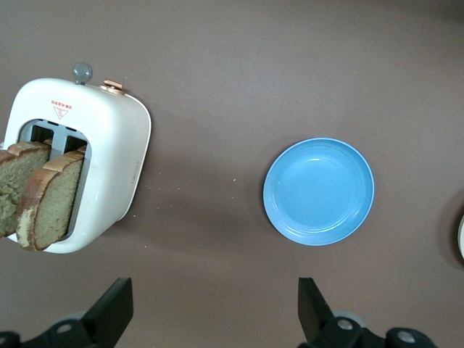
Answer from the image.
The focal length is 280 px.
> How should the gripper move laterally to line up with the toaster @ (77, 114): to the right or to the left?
Left.
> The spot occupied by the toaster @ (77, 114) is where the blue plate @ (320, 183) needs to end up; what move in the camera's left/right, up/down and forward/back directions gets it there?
34.5 centimeters left, 8.6 centimeters up, 18.5 centimeters back.
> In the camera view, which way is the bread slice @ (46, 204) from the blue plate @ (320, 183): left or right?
Left.
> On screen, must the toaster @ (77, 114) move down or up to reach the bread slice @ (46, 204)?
Down.
